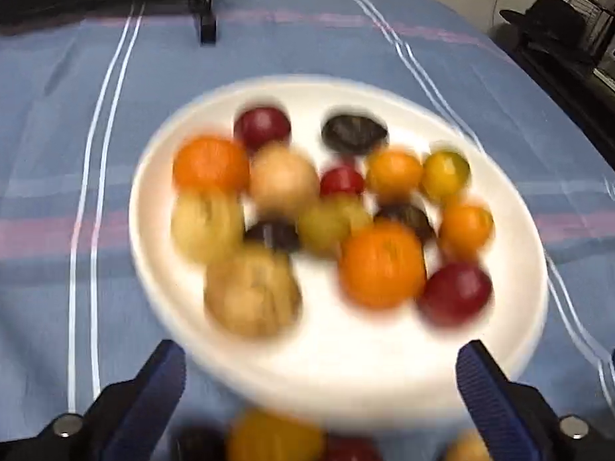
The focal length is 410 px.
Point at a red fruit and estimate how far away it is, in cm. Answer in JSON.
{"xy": [457, 290], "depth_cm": 19.8}
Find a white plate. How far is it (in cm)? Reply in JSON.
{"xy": [350, 368], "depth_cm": 19.6}
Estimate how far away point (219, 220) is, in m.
0.192
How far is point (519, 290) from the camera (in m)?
0.230
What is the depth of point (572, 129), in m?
0.434
